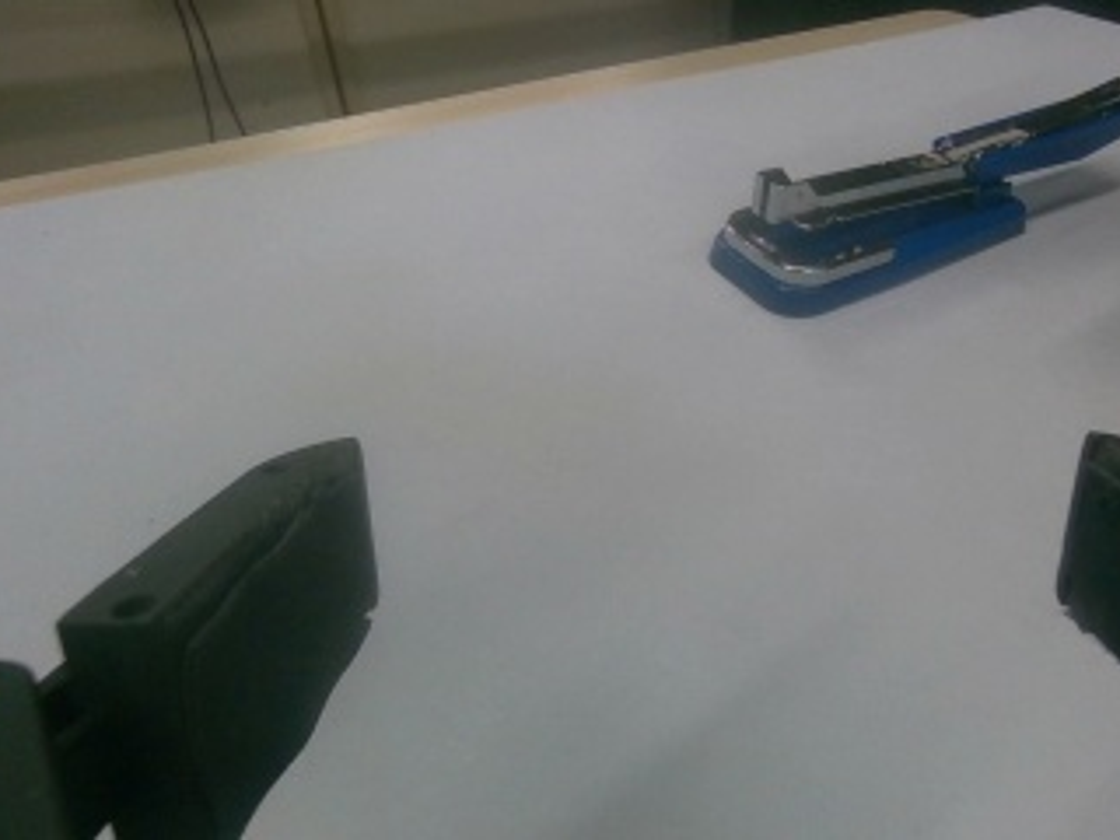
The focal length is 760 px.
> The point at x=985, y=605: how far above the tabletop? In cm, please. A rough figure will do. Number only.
0
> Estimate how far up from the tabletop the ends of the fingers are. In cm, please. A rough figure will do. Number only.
7
